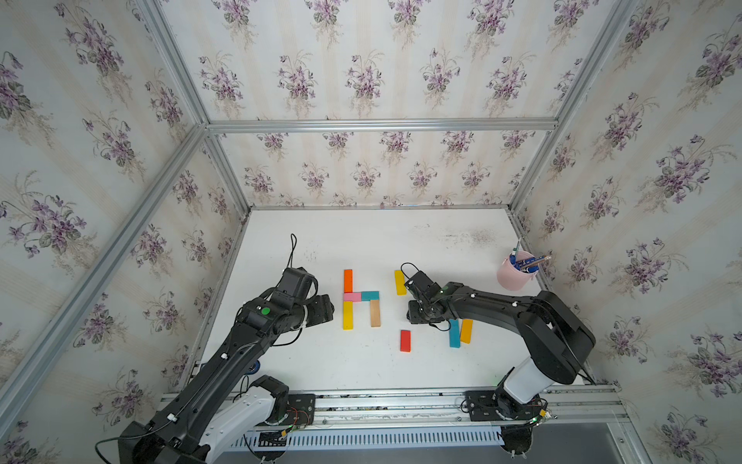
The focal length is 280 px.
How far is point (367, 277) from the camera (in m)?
1.013
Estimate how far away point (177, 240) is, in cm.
86.4
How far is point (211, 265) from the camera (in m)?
1.018
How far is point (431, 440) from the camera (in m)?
0.710
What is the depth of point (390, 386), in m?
0.786
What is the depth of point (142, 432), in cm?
38.0
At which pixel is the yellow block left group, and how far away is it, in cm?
(348, 306), 93.3 cm
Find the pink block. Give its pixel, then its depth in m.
(347, 295), 0.963 m
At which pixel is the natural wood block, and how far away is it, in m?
(375, 308), 0.925 m
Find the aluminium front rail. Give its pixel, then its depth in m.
(570, 405), 0.772 m
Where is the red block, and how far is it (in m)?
(405, 335), 0.869 m
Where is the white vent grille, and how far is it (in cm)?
(243, 439), 70.3 cm
